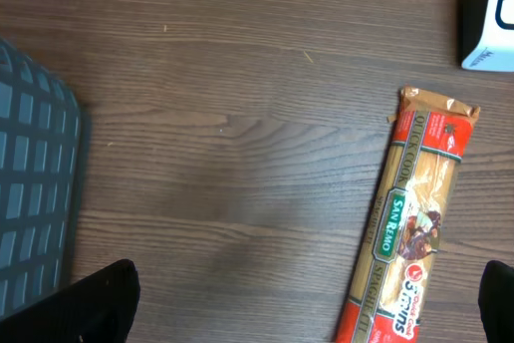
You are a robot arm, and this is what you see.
nearest to gripper (the grey plastic basket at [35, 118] | the white barcode scanner) ... the grey plastic basket
side shift to align with the packet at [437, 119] ... right 5.8 inches
the packet depth ... 14.1 inches
